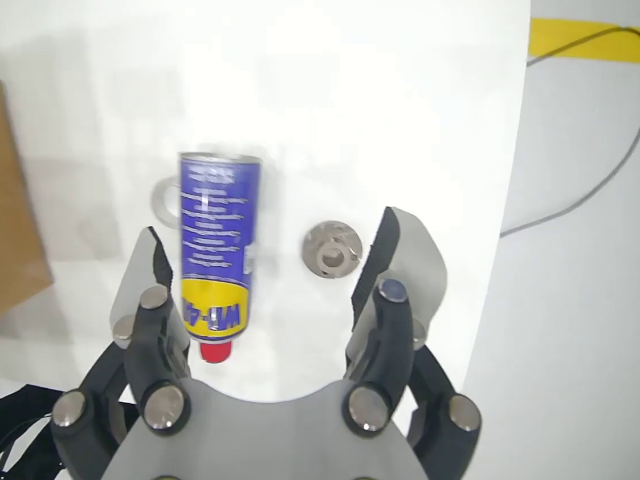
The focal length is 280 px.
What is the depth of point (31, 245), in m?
0.292
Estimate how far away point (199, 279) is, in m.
0.224
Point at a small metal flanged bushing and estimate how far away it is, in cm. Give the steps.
Location: (332, 246)
Opposite edges: (302, 249), (362, 249)
Size in pixels = 362 - 302 = 60 px
Real size ~ 5.4 cm
Depth = focal length * real size / size in pixels = 280 * 5.4 / 60 = 25.2 cm
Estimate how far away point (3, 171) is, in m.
0.263
